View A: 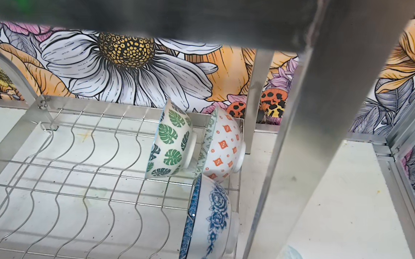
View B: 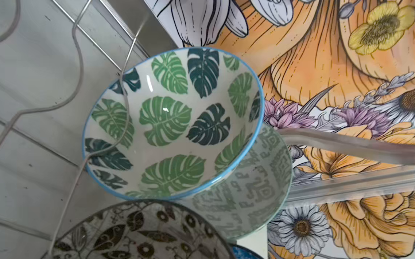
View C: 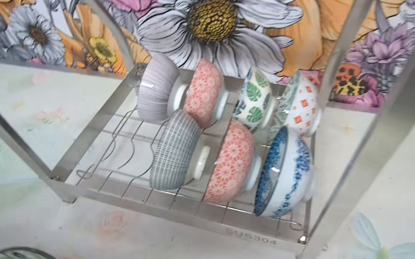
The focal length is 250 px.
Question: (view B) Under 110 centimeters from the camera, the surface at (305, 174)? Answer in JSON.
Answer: {"result": true}

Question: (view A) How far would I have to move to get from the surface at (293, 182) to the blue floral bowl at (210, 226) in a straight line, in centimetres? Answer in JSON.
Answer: {"result_cm": 16.2}

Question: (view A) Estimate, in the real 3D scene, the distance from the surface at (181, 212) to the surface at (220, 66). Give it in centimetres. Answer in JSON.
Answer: {"result_cm": 25.9}

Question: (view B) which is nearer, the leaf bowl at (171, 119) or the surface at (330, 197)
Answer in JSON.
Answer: {"result": "leaf bowl at (171, 119)"}

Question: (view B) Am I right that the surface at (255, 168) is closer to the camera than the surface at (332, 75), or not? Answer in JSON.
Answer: {"result": true}

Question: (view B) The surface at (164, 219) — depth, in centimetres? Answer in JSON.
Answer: {"result_cm": 12.7}

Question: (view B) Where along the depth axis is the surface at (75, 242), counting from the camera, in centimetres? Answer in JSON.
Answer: {"result_cm": 13.0}

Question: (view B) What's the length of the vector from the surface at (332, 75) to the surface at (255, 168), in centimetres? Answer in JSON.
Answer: {"result_cm": 20.8}

